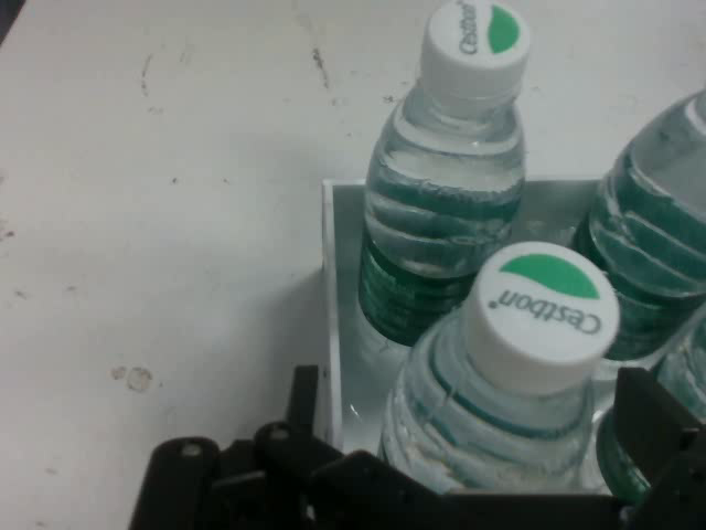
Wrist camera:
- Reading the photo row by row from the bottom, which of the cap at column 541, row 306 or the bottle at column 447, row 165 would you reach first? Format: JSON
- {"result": "the cap"}
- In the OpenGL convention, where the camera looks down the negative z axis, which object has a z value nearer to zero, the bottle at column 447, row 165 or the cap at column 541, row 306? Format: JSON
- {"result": "the cap"}
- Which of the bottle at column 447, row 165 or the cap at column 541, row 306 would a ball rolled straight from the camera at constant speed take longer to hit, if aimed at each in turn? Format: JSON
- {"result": "the bottle"}
